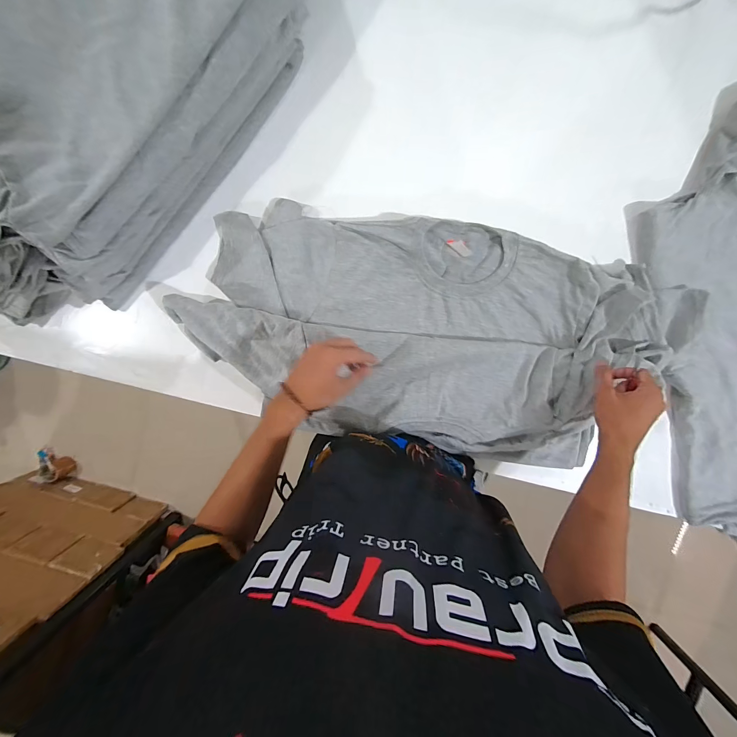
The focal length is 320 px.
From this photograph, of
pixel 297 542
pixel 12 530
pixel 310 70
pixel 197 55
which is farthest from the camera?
pixel 12 530

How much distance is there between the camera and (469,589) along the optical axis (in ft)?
0.814

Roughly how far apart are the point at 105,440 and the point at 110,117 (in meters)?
1.597

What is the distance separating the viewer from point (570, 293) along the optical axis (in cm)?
52.5

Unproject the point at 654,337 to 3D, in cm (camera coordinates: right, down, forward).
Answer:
(48.0, -5.1, 53.0)

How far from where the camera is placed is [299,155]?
0.527 meters

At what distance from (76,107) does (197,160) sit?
135mm

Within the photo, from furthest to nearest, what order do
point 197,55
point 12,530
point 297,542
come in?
point 12,530 > point 197,55 > point 297,542

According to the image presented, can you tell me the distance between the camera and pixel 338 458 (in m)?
0.381

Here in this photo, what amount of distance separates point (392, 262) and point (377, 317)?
9.5cm

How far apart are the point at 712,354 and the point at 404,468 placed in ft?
1.913

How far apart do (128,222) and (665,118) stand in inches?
34.72

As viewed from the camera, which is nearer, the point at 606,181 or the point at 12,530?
the point at 606,181

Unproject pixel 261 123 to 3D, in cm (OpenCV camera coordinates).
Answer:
(-17.0, -39.0, 50.2)

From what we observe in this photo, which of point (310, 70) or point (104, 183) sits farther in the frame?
point (310, 70)

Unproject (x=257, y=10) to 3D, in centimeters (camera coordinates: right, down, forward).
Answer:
(-14.3, -46.0, 40.5)

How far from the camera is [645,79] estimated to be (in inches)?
20.19

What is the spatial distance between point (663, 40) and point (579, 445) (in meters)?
0.664

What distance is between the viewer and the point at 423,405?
1.764ft

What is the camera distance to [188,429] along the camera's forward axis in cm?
151.8

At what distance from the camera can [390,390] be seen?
0.534 meters

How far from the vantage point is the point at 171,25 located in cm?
38.8
